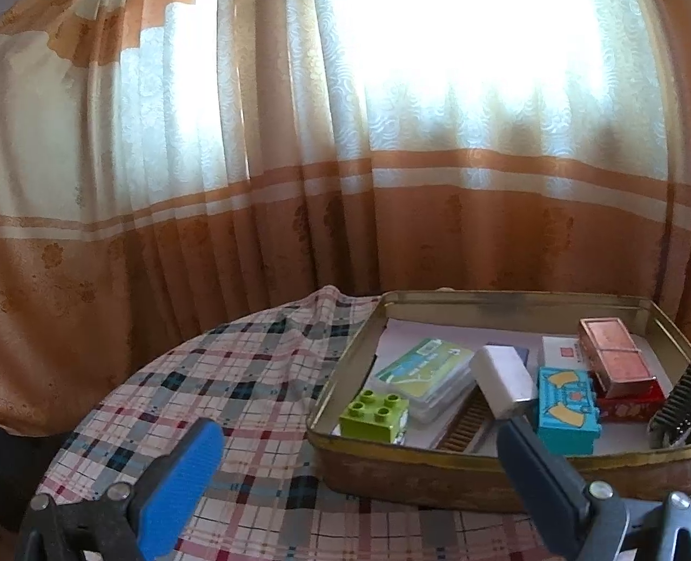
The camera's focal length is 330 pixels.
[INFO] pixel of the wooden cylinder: Wooden cylinder not found.
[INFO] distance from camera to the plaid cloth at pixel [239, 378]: 303 millimetres.
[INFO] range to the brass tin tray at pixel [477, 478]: 132 millimetres.
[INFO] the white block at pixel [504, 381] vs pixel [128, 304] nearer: The white block at pixel [504, 381].
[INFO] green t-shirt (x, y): Not found.
